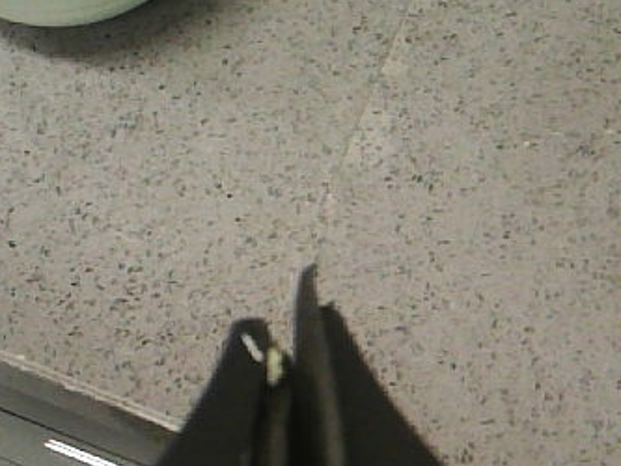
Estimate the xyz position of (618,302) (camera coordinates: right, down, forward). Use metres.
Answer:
(0.102, 0.023, 0.316)

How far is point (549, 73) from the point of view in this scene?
36.0cm

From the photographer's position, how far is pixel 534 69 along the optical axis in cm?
36.1

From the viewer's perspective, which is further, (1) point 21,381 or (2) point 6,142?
(2) point 6,142

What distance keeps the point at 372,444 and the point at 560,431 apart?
22.8 cm

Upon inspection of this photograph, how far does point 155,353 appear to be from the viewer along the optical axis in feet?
1.02

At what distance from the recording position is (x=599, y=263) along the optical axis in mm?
323

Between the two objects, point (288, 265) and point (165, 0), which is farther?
point (165, 0)

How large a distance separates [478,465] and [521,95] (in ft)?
0.46

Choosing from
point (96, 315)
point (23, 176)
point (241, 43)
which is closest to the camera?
point (96, 315)

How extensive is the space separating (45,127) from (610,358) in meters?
0.22

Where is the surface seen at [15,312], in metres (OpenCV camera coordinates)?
(-0.102, 0.027, 0.319)

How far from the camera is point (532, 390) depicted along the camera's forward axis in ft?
0.99

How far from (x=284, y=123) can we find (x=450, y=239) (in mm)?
78

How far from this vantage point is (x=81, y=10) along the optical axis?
339 millimetres

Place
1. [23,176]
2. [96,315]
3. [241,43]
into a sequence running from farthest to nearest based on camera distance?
[241,43] → [23,176] → [96,315]

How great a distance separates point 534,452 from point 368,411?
0.720 ft

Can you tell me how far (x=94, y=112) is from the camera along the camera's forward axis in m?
0.36

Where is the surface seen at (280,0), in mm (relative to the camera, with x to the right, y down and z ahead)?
(-13, -98, 382)

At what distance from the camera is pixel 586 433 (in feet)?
0.97

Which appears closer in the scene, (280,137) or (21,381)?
(21,381)

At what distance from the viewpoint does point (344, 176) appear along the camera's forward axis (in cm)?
34.1
